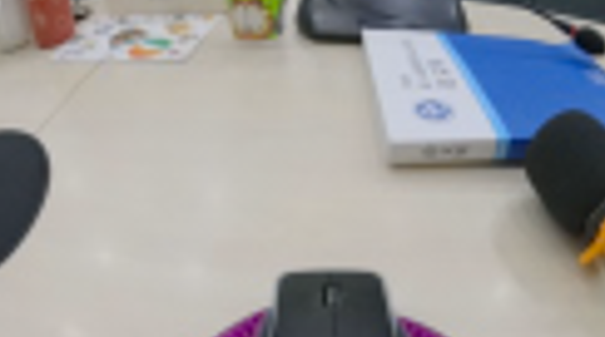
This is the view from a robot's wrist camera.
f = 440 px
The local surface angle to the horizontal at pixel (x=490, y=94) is 1°.
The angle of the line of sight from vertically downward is 49°.
